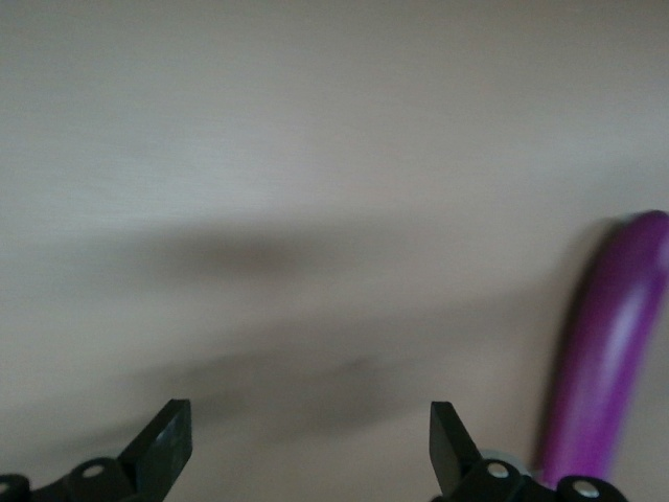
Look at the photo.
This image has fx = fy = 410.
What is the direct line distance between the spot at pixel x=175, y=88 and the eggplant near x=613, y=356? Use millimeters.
About 275 mm.

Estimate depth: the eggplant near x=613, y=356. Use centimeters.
About 23.3 cm.

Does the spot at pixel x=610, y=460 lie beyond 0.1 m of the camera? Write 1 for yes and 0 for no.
1

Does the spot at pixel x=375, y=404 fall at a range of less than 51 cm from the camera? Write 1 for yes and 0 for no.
1

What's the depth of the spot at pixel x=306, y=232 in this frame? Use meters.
About 0.207 m.

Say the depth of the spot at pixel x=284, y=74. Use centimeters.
About 19.7 cm.

